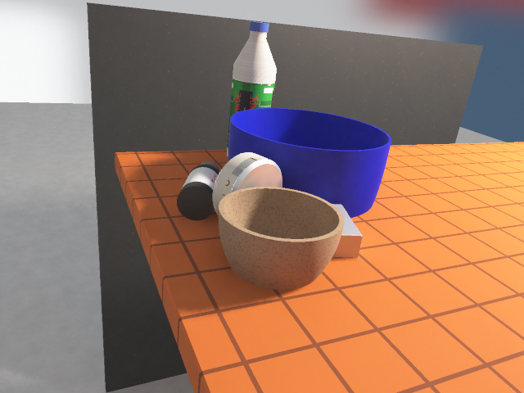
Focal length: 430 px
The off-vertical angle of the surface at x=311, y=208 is 5°.
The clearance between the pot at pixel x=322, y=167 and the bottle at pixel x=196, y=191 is 1.3 cm.
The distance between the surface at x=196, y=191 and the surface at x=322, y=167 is 15.0 cm.
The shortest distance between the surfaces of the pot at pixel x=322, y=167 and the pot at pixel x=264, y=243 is 4.9 cm.
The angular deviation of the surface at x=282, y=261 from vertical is 9°.
